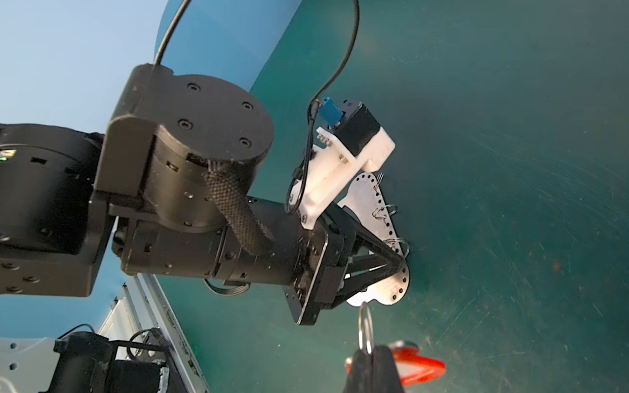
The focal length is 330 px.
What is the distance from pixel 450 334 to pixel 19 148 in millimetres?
297

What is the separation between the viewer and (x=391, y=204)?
0.35m

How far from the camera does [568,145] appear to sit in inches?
9.56

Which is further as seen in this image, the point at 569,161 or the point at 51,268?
the point at 569,161

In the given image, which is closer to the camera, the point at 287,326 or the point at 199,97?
the point at 199,97

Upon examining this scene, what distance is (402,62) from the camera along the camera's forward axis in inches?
16.87

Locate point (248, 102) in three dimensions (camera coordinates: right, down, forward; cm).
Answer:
(-3.5, -4.9, 18.7)

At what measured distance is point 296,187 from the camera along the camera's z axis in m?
0.25

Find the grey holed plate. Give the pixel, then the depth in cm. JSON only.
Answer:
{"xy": [379, 204], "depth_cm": 35.5}

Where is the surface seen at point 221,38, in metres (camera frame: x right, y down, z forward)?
(-0.191, -0.317, 0.726)

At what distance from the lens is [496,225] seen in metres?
0.26

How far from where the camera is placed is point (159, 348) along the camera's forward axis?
53.9cm

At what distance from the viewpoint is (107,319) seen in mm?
765

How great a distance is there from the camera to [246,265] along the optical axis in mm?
227

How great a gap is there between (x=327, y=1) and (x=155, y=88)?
0.61 m

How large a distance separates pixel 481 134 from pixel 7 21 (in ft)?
2.36

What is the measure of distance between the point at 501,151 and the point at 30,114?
726mm

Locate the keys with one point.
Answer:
[420,366]

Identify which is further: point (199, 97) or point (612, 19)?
point (612, 19)
